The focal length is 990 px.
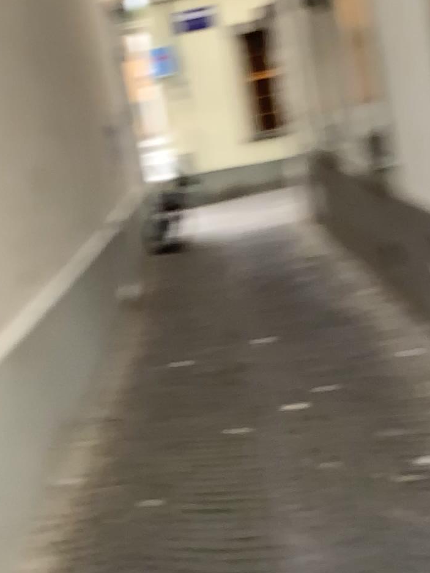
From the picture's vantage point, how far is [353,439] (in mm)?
4268

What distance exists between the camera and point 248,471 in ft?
13.6

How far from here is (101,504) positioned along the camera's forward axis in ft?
13.3

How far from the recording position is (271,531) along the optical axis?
3523mm
